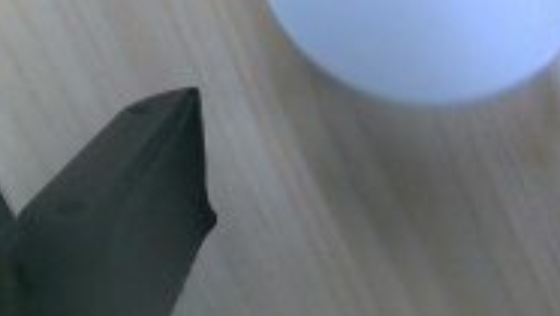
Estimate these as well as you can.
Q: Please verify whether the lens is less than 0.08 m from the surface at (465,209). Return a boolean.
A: false
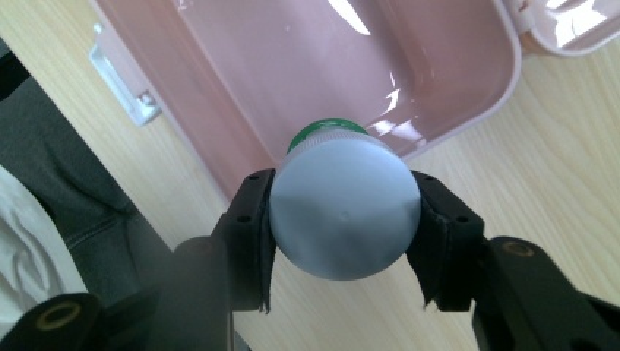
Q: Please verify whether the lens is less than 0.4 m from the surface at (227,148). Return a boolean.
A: true
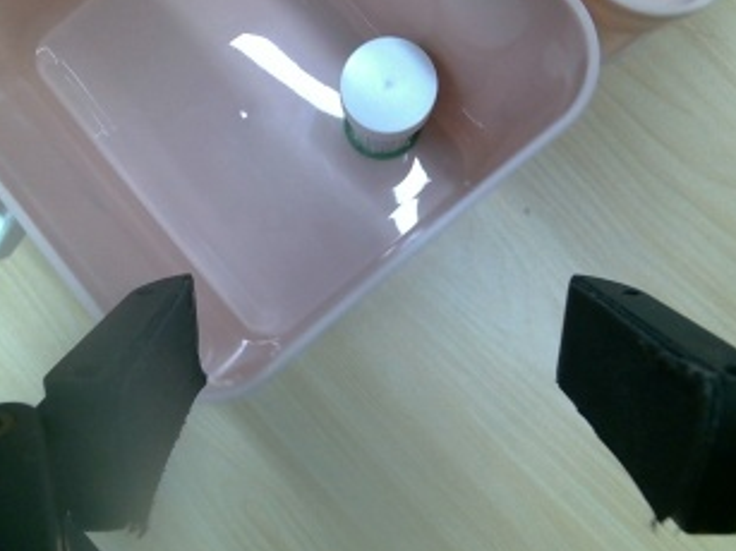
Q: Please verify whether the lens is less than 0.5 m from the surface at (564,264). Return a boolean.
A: true
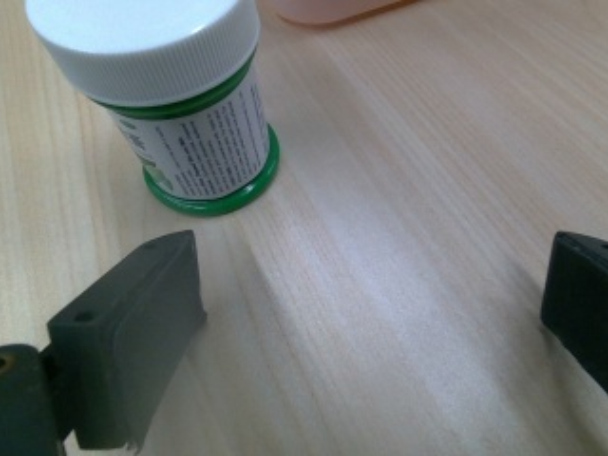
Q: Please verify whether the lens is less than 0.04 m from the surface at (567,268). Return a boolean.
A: false
